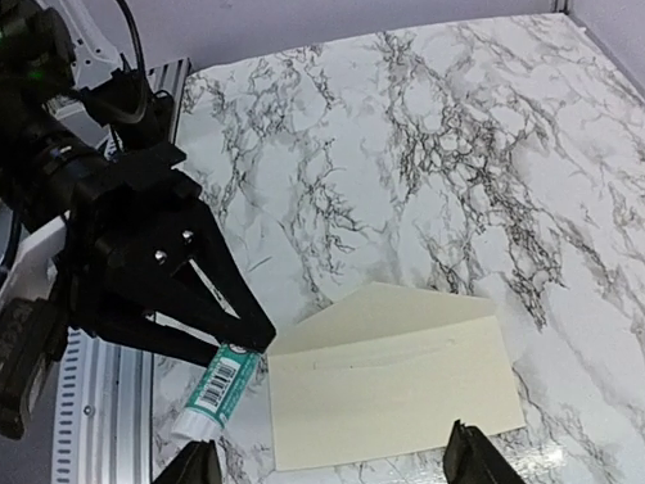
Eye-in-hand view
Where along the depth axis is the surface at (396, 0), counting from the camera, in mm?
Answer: 696
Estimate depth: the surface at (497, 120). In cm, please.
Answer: 53.5
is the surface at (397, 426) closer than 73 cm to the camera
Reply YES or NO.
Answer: YES.
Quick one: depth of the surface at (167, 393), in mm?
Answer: 402
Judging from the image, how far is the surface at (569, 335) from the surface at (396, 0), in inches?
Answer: 24.3
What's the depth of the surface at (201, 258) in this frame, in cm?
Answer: 21.4
